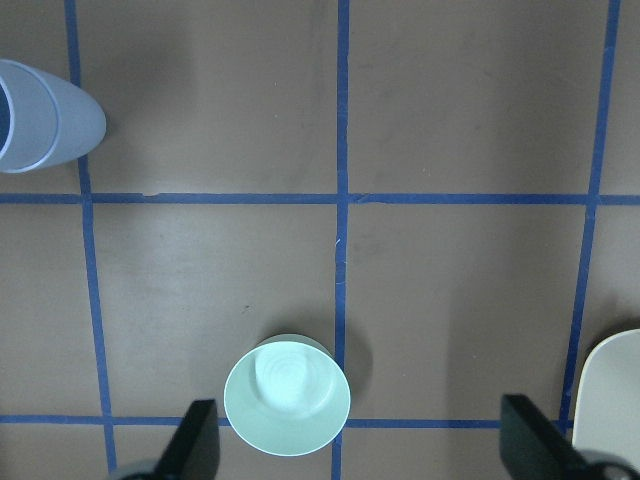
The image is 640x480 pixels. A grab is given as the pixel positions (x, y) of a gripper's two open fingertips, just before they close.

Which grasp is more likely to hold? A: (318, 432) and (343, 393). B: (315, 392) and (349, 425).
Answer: B

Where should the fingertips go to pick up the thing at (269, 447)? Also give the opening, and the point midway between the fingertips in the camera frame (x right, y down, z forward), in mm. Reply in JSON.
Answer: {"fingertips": [[321, 391], [357, 396]], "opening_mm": 37, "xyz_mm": [18, 155, 467]}

